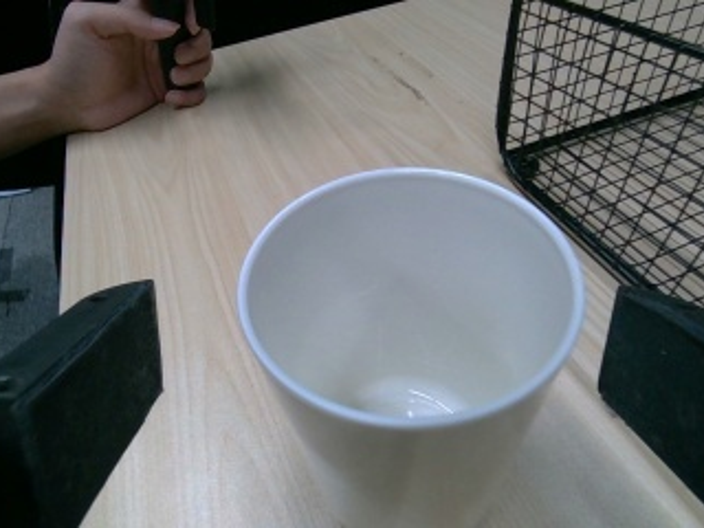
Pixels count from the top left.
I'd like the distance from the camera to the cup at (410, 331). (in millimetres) 163mm.
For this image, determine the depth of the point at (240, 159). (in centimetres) 32.5cm.
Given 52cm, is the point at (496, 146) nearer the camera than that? Yes.
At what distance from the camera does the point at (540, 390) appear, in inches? 3.4in.
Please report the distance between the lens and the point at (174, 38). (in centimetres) 34.2cm.
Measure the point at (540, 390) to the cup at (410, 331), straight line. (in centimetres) 7.9cm.
